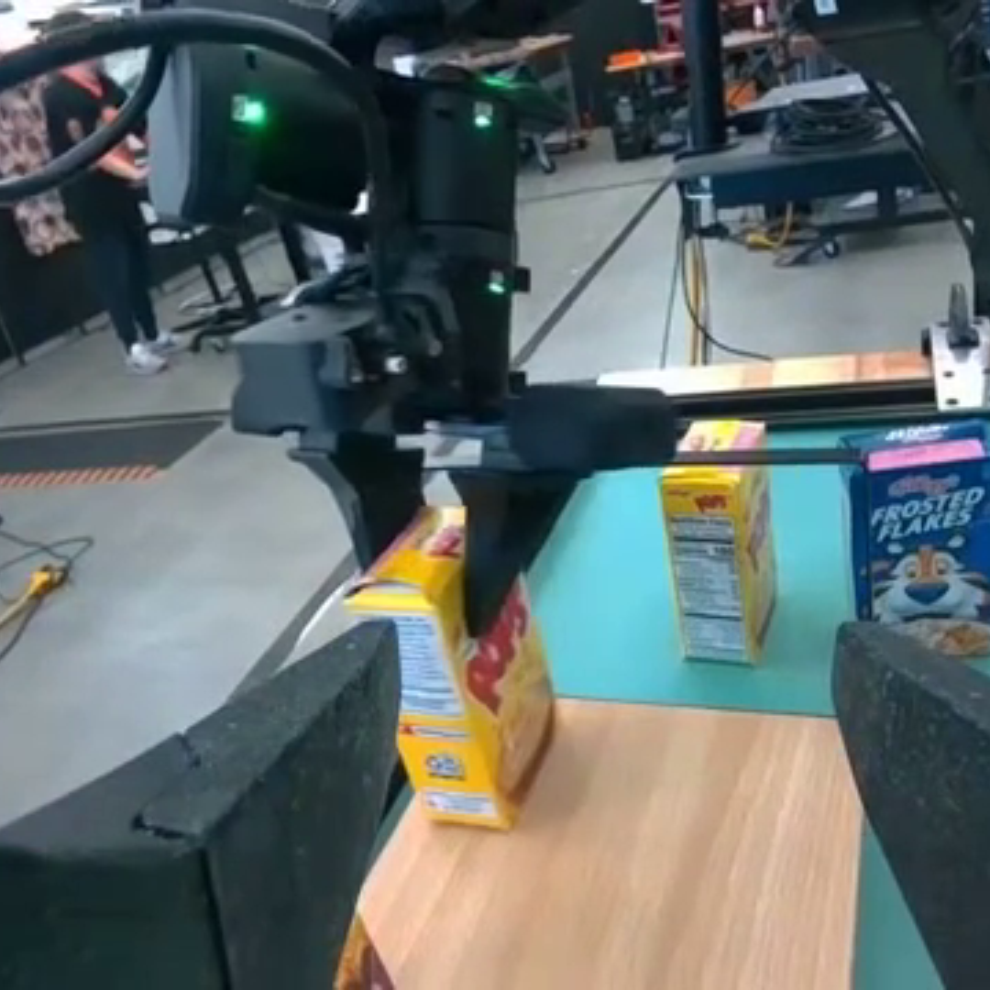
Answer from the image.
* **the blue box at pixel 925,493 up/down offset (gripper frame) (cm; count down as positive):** 9
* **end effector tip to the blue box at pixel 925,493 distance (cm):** 37
